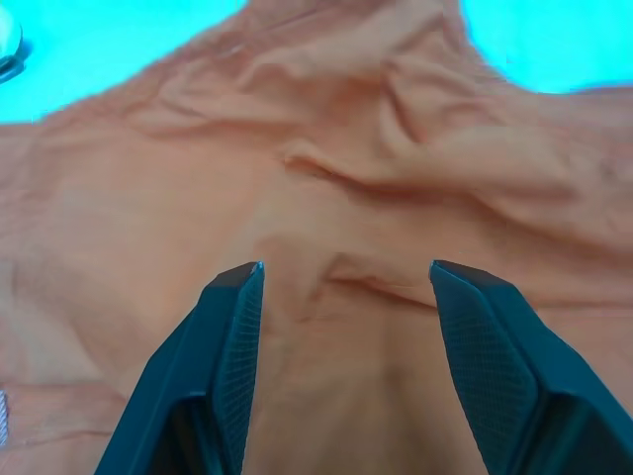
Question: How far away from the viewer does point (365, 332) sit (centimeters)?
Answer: Around 13.0 centimeters

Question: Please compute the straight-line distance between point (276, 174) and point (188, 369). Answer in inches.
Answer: Around 5.5 inches

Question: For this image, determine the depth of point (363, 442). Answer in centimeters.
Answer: Around 10.8 centimeters

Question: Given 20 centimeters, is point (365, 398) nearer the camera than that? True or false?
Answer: True

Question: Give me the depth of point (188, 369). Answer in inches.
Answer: Around 2.5 inches

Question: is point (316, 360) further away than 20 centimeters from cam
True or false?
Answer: False

